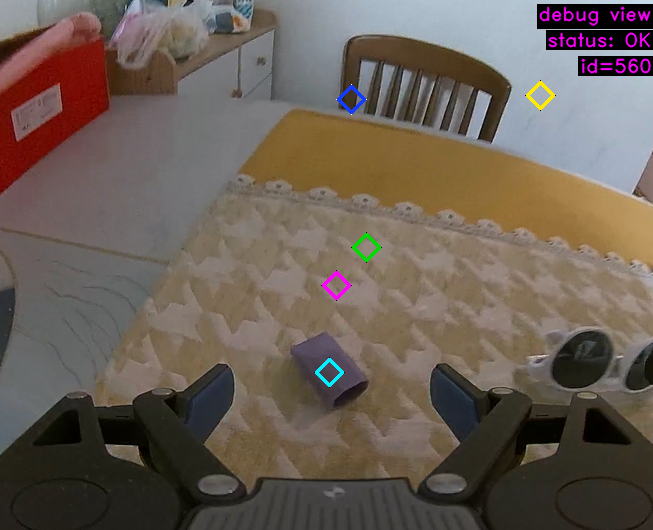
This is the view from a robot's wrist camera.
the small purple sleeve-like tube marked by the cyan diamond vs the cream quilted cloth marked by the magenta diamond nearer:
small purple sleeve-like tube
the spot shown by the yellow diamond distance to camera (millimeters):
937
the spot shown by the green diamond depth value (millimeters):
263
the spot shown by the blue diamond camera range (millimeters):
1028
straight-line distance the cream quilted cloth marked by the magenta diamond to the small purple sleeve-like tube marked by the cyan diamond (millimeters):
71
